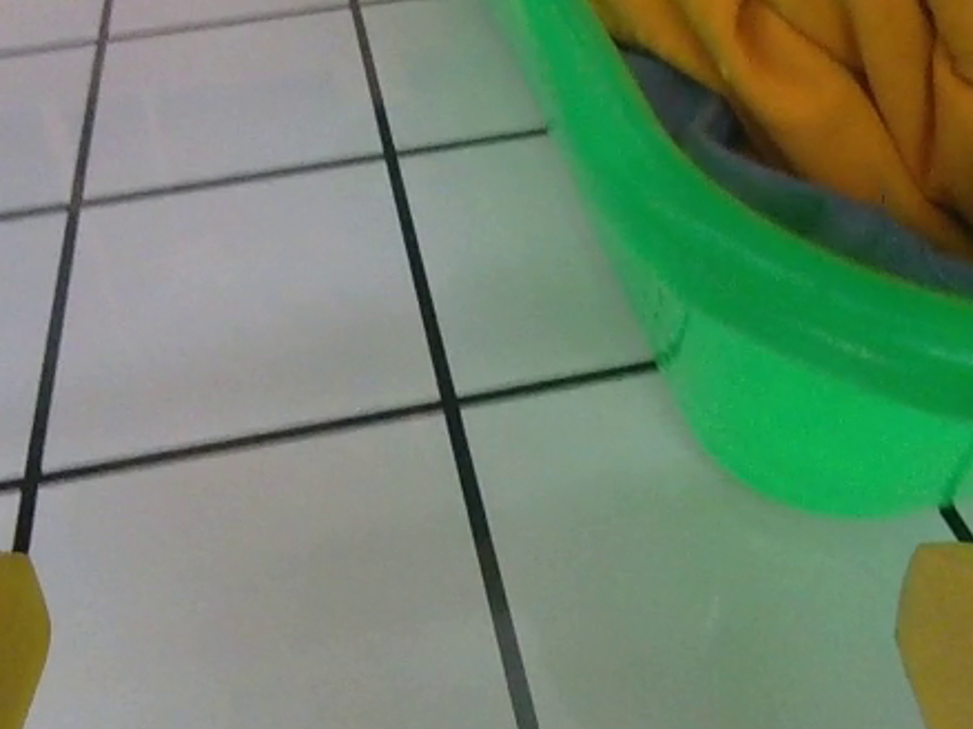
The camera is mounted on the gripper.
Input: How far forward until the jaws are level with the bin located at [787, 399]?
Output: Around 62 mm to go.
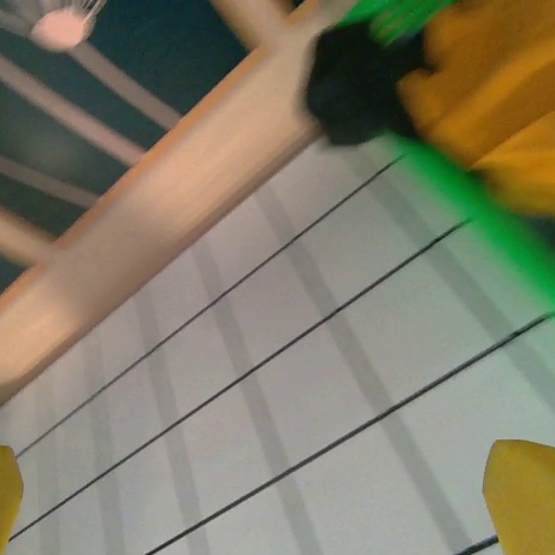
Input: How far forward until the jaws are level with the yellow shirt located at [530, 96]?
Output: Around 214 mm to go.
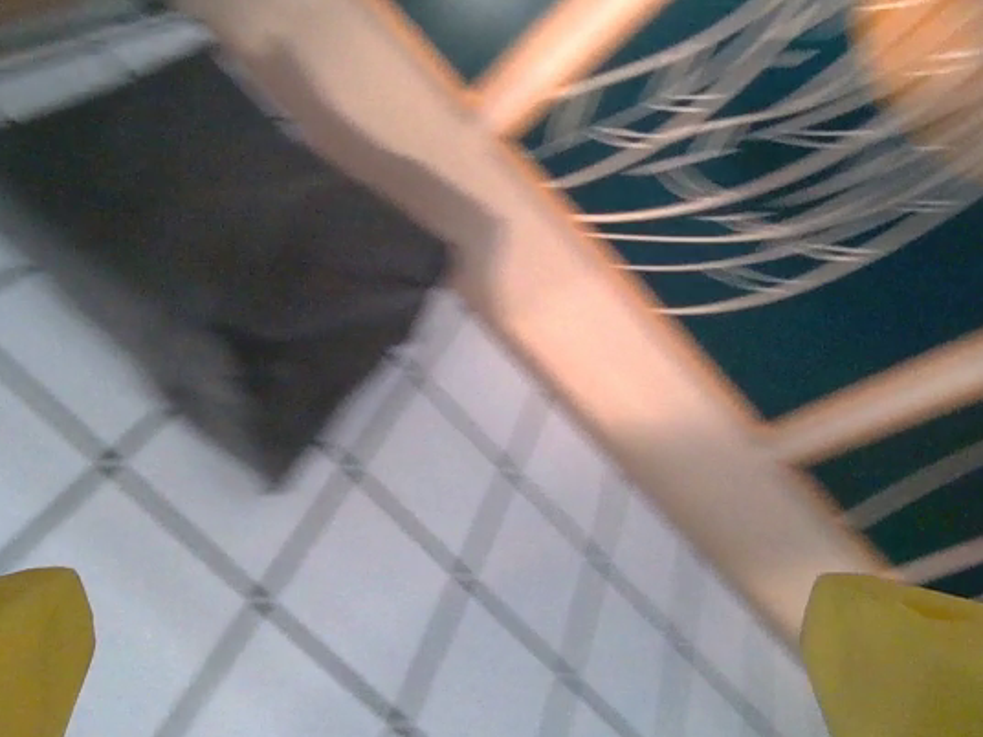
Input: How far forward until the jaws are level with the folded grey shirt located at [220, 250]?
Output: Around 300 mm to go.
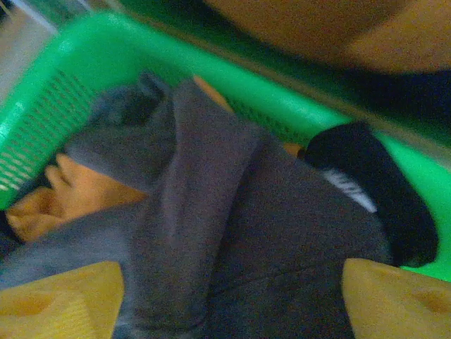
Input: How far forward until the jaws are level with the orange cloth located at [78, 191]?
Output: Around 82 mm to go.
